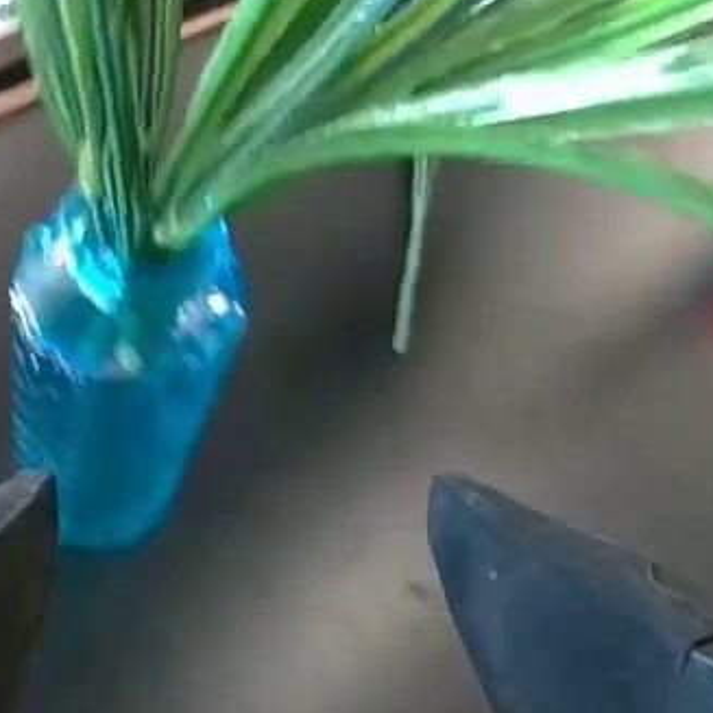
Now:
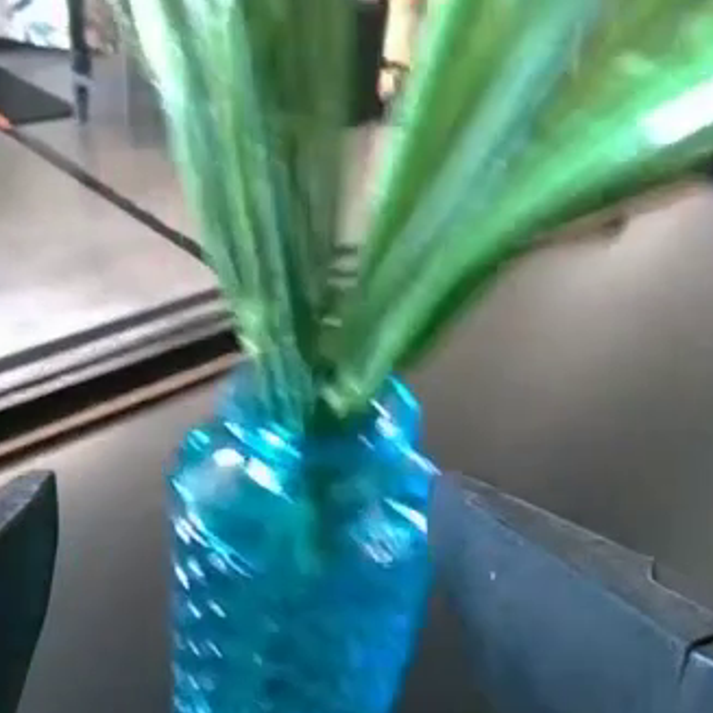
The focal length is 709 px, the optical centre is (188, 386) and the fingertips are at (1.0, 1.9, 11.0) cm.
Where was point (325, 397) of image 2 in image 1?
[152, 232]
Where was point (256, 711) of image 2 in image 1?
[83, 471]
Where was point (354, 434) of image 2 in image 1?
[175, 262]
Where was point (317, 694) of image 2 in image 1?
[131, 454]
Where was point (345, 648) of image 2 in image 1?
[156, 422]
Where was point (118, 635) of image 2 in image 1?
out of view
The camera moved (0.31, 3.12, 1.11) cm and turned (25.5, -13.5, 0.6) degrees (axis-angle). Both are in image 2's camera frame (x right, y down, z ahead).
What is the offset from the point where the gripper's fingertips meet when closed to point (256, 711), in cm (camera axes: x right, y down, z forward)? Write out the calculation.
Same point in image 1: (83, 471)
Lens distortion: small
Corrected for the turn = (83, 471) rotated by (-25.5, 13.5, -0.6) degrees = (253, 835)
Shift in y = 835 - 711 = 124 px
Pixels from centre = 835 - 386 = 449 px
Depth = (focal length × move down - pixels from centre × move ahead) / shift = (709 × 3.12 - 449 × 1.11) / 124 = (2212.08 - 498.39) / 124 = 1713.69 / 124 = 13.8 cm
Right of the camera = (x - centre x) × depth / focal length = (256 - 188) × 13.8 / 709 = 1.3 cm
Down from the camera = (y - centre y) × depth / focal length = (711 - 386) × 13.8 / 709 = 6.3 cm
Offset = (right, down, depth) - fingertips = (1.3, 6.3, 13.8) - (1.0, 1.9, 11.0) = (0.3, 4.4, 2.8) cm
Between the fingers? no
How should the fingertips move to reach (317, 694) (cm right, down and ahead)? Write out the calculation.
Same point in image 1: (131, 454)
Lens distortion: small
Corrected for the turn = (131, 454) rotated by (-25.5, 13.5, -0.6) degrees = (309, 816)
Shift in y = 816 - 694 = 122 px
Pixels from centre = 816 - 386 = 430 px
Depth = (focal length × move down - pixels from centre × move ahead) / shift = (709 × 3.12 - 430 × 1.11) / 122 = (2212.08 - 477.3) / 122 = 1734.78 / 122 = 14.2 cm
Right of the camera = (x - centre x) × depth / focal length = (317 - 188) × 14.2 / 709 = 2.6 cm
Down from the camera = (y - centre y) × depth / focal length = (694 - 386) × 14.2 / 709 = 6.2 cm
Offset = (right, down, depth) - fingertips = (2.6, 6.2, 14.2) - (1.0, 1.9, 11.0) = (1.6, 4.3, 3.2) cm
Between the fingers? no
